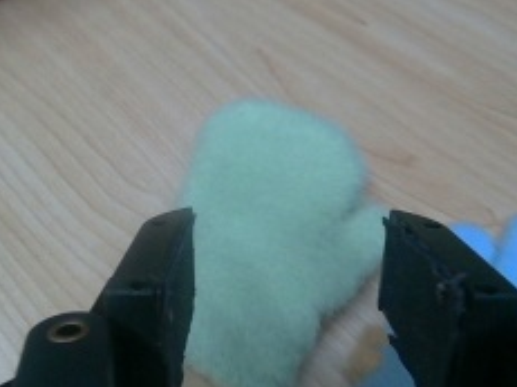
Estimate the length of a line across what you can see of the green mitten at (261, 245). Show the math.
True span ~ 7.3 cm
Endpoints: (180, 189), (344, 303)
Span in pixels = sqrt((344 - 180)**2 + (303 - 189)**2) = 200 px
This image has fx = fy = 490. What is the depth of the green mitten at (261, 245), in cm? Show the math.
Depth = focal length * true span / span in pixels = 490 * 7.3 / 200 = 17.9 cm
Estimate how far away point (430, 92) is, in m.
0.235
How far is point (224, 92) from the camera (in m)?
0.234
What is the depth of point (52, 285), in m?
0.182
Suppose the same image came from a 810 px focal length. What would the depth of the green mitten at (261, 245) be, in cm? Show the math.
Depth = focal length * true span / span in pixels = 810 * 7.3 / 200 = 29.6 cm
